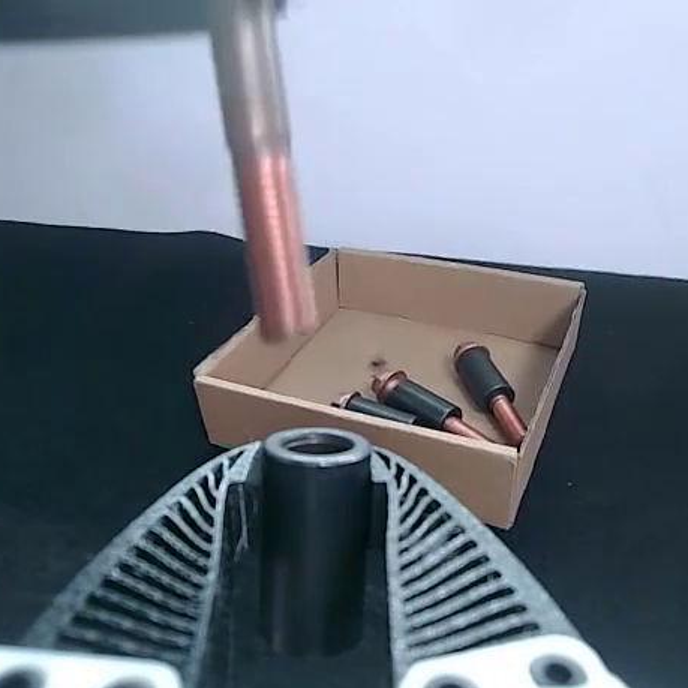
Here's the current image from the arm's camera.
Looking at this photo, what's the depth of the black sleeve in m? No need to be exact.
It's about 0.12 metres away.
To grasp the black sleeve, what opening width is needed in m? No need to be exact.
The black sleeve: about 0.02 metres.
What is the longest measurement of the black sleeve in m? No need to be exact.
0.04 metres.
